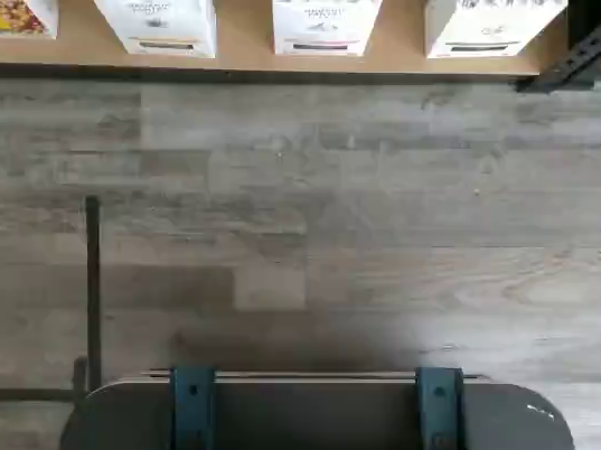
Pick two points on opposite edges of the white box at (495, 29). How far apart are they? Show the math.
Real size ≈ 14.3 cm
Edge pixels: (425, 29), (542, 29)
Apparent size = 542 - 425 = 117 px
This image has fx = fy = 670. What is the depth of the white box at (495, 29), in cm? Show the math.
Distance = focal length · real size / apparent size = 670 · 14.3 / 117 = 81.9 cm
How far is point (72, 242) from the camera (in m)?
0.995
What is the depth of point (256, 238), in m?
0.987
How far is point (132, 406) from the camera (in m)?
0.661
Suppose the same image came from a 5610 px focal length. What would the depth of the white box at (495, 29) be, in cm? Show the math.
Distance = focal length · real size / apparent size = 5610 · 14.3 / 117 = 685.7 cm
